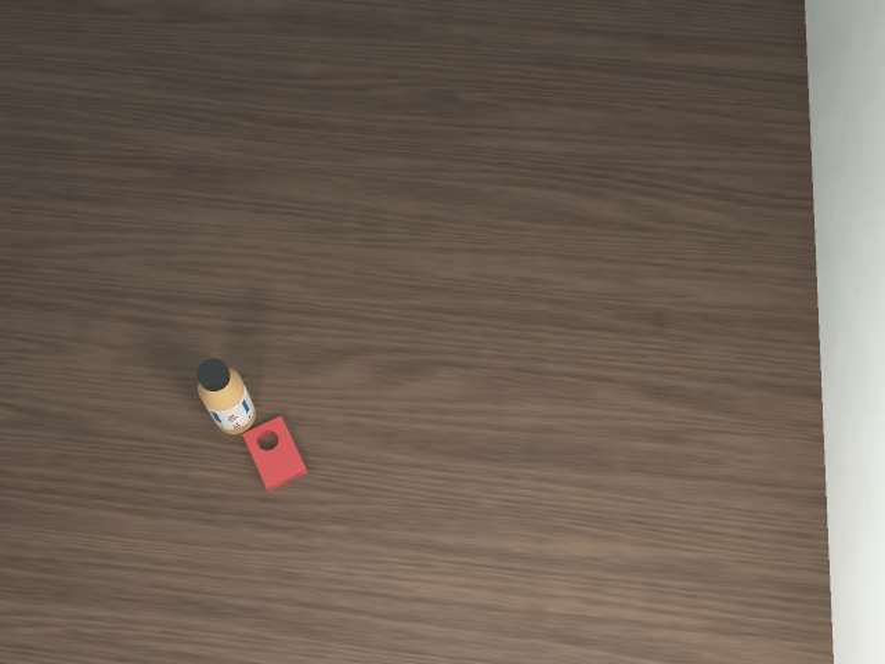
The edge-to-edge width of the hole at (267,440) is 2cm.
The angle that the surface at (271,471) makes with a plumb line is 90°.
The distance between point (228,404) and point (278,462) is 9cm.
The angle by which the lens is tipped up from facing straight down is 25°.
